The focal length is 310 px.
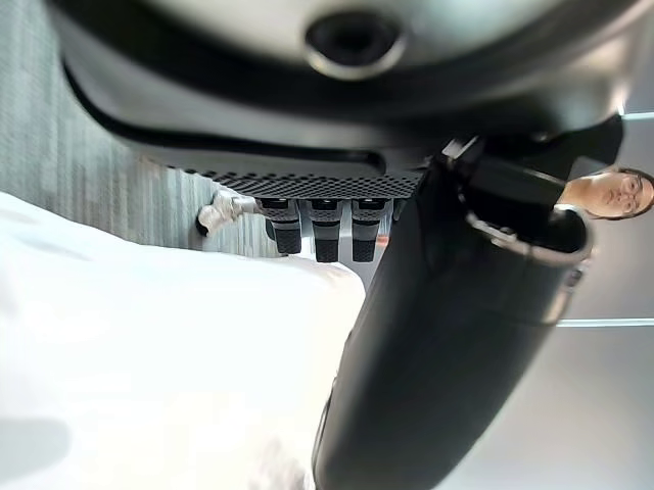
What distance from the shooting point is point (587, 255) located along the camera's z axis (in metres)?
0.057

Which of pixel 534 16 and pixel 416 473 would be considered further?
pixel 416 473

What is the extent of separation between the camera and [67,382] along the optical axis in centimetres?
14.3

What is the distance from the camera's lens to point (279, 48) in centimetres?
4.4

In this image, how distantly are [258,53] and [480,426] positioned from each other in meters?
0.084

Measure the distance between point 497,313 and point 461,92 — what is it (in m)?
0.041

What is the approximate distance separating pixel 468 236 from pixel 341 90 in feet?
0.113

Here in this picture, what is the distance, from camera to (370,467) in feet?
0.272

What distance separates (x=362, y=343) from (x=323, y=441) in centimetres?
3.9

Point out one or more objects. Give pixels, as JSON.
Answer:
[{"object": "white sheet", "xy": [132, 347]}]

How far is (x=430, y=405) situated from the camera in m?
0.069

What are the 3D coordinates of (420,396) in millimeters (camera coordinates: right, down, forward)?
(18, 31, 69)

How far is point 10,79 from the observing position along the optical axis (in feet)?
1.807

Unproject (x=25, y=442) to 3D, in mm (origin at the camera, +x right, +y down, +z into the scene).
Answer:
(-129, 76, 123)

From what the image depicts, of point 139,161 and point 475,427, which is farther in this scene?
point 139,161

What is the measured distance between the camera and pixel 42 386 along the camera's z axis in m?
0.134

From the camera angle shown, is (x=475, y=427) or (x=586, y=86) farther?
(x=475, y=427)

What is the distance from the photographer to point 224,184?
0.092 m
